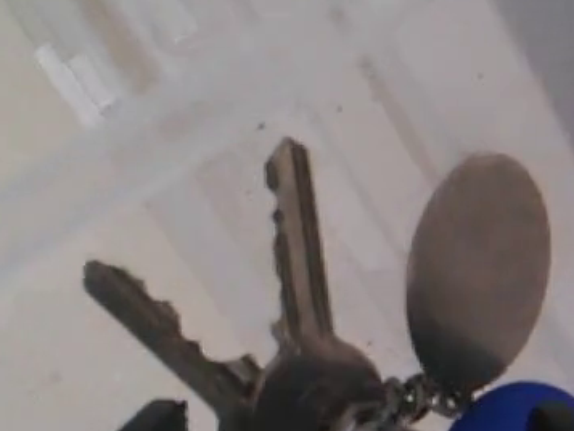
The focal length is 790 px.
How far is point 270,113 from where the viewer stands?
11.17 inches

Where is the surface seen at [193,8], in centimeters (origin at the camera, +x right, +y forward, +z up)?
(-3.1, 27.5, 6.9)

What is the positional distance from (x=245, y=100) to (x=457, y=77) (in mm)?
84

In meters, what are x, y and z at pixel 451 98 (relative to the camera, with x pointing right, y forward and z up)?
(0.063, 0.302, 0.045)

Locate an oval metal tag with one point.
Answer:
(479, 270)

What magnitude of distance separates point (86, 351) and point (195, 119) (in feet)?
0.279

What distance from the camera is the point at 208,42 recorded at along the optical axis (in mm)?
277

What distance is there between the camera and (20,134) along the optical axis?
0.859 feet

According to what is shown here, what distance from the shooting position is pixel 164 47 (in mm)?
273

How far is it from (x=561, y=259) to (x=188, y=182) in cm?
15.4

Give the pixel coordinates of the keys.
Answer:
(322, 407)

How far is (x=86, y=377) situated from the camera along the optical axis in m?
0.268

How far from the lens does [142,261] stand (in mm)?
272

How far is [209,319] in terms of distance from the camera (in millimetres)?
279

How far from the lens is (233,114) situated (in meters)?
0.280

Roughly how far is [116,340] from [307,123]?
0.100 meters
